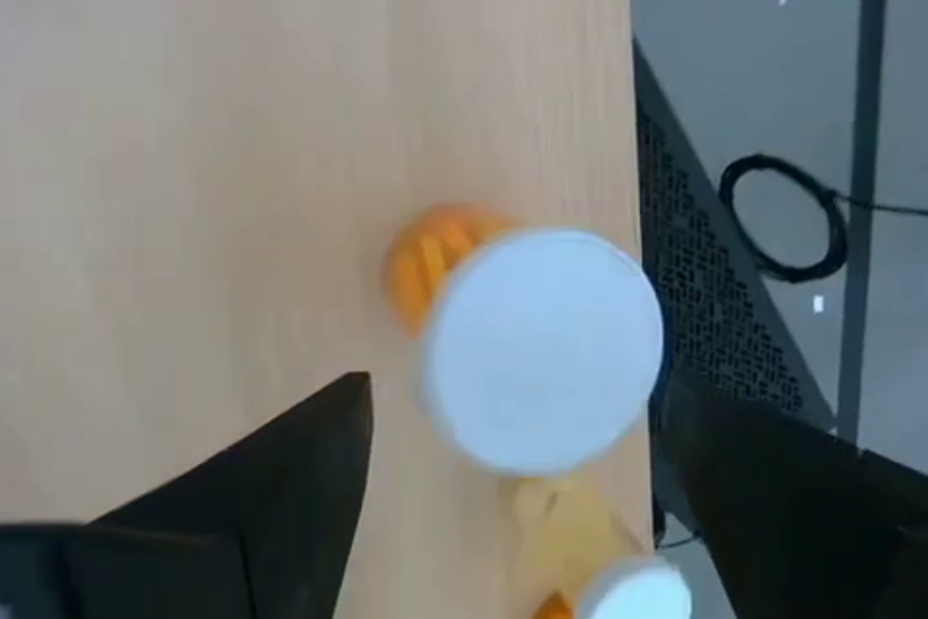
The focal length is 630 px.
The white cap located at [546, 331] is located 1.2 centimetres from the end effector's fingertips.
